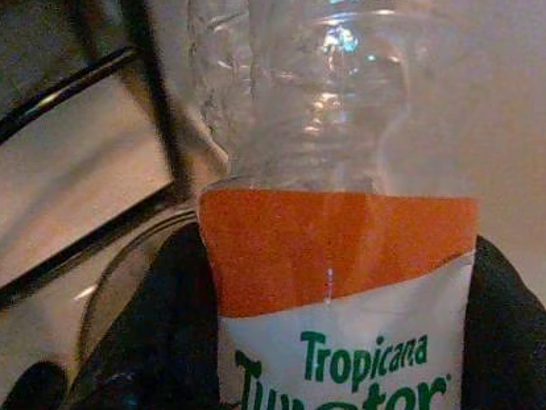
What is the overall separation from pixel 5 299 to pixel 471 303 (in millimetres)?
713

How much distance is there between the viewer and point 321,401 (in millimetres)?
63

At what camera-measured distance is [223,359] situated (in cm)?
7.1

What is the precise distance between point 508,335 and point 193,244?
0.043 metres

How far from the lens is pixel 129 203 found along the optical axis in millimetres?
709

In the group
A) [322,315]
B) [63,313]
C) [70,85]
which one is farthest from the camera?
[63,313]

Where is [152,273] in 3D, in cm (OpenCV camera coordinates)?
(-1.7, 0.9, 7.3)

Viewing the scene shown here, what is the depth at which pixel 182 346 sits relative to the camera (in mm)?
65

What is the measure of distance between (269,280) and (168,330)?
0.014 meters

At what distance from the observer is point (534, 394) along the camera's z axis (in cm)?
5.9

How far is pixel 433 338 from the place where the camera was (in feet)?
0.215

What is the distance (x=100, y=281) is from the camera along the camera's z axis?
2.220ft

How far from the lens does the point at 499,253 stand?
7.7 centimetres

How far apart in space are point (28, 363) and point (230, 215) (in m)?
0.684

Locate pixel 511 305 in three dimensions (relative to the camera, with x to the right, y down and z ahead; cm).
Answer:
(3.0, 1.3, 6.7)

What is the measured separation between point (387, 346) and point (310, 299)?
11 mm

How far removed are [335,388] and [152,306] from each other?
0.081ft

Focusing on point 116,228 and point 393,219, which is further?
point 116,228

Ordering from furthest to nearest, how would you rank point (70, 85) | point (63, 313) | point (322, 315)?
point (63, 313) → point (70, 85) → point (322, 315)

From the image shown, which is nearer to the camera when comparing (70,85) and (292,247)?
(292,247)

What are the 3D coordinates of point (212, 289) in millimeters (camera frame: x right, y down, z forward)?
(-8, 12, 73)

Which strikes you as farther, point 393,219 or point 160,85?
point 160,85

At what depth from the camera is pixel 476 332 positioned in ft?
0.227
